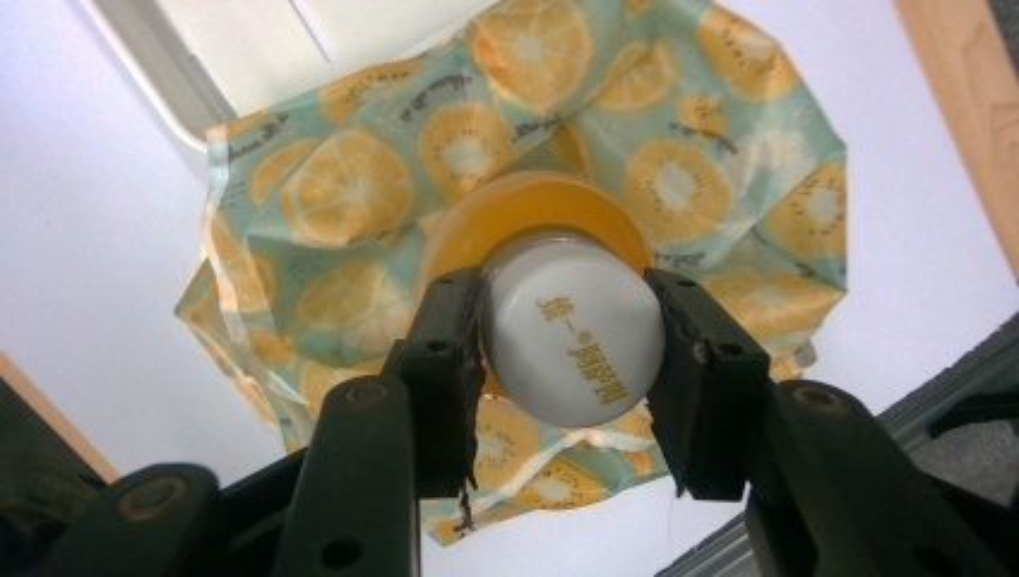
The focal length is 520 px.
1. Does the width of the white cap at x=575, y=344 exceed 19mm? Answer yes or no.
Yes.
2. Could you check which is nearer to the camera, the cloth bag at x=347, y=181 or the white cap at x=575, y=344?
white cap
